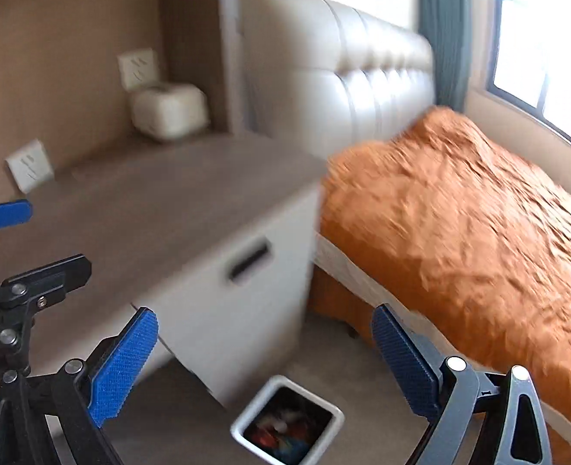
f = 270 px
Along the camera's viewing axis, the point at (208, 97) is 44.5 centimetres out.
The distance of the point at (428, 40) from the point at (221, 400) is about 240.5 centimetres.
The depth of the point at (161, 103) is 38.7 centimetres.
Between the point at (161, 103) and the point at (275, 20), the distance is 35.3 centimetres.
